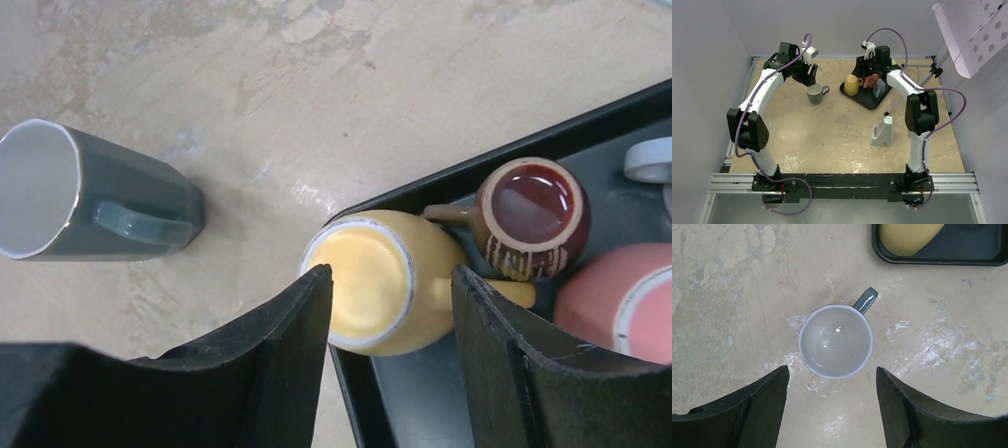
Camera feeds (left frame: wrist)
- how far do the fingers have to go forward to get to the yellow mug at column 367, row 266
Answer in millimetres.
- I'd say 27 millimetres.
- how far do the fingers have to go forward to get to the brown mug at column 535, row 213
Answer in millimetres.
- I'd say 44 millimetres.
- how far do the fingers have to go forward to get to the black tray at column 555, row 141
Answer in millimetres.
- I'd say 122 millimetres.
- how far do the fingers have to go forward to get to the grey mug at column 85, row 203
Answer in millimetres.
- I'd say 81 millimetres.
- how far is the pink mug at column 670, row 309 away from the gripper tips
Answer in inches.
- The pink mug at column 670, row 309 is 3.9 inches away.
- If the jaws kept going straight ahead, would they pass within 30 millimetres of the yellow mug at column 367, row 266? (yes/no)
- Yes
